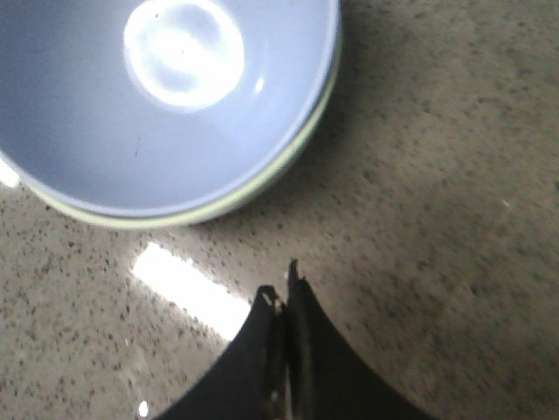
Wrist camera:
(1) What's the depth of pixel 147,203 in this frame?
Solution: ~0.151 metres.
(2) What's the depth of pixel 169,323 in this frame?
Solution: ~0.191 metres.
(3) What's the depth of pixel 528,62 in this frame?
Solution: ~0.188 metres.
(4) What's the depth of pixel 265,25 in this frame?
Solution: ~0.193 metres.
